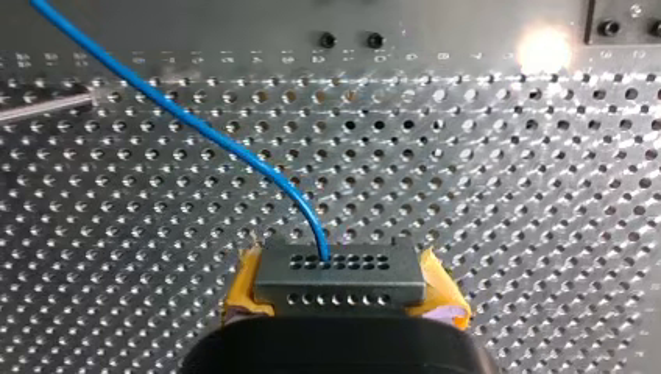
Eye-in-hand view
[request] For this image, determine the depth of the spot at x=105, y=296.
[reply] 38.1 cm
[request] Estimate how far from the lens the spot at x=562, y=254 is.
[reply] 34.2 cm
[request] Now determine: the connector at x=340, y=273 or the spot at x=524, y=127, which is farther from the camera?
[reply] the spot at x=524, y=127
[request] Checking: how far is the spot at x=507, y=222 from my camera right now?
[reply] 33.9 cm
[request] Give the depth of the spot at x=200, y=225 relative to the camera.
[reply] 35.1 cm
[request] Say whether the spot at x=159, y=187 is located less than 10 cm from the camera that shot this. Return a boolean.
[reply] false
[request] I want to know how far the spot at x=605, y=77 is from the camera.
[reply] 29.9 cm
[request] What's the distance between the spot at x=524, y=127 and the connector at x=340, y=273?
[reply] 24.3 cm
